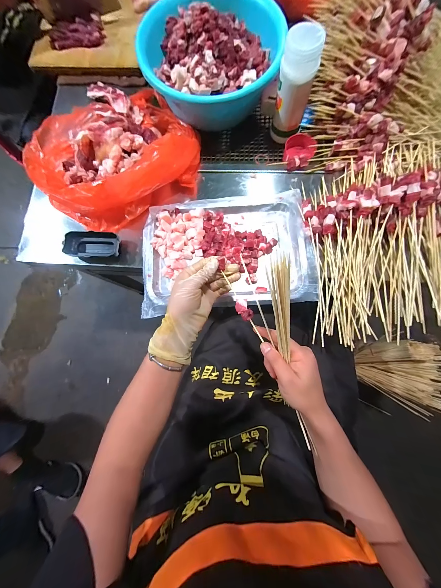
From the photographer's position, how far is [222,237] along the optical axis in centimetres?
39.0

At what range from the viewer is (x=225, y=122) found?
437 mm

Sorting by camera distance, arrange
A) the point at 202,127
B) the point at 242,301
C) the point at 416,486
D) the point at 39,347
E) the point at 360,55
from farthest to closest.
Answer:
the point at 416,486 → the point at 39,347 → the point at 202,127 → the point at 360,55 → the point at 242,301

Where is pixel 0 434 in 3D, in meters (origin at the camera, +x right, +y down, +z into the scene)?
(-0.774, 0.492, 0.700)

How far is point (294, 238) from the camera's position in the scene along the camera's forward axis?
385mm

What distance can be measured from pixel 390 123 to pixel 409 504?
1713mm

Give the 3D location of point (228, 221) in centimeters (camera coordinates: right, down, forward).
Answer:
(1.6, -15.2, 41.7)

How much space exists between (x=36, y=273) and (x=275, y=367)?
123.1 cm

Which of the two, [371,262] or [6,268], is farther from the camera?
[6,268]

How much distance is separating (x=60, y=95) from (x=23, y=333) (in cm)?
95.4

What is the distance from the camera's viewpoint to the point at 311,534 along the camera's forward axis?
0.21 metres

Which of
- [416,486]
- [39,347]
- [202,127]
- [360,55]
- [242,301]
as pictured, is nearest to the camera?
[242,301]

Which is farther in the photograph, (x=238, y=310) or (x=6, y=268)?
(x=6, y=268)

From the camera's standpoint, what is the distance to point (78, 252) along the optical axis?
41.6 cm

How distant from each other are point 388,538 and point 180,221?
56.1 cm

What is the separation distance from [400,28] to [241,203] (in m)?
0.34

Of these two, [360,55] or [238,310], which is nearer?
[238,310]

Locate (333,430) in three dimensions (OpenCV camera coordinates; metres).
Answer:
(0.145, 0.175, 0.256)

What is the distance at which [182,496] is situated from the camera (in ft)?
0.99

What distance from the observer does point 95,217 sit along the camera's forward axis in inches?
16.43

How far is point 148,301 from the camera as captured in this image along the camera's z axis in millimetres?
379

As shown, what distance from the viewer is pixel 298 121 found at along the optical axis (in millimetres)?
408

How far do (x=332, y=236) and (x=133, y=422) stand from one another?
43.6cm
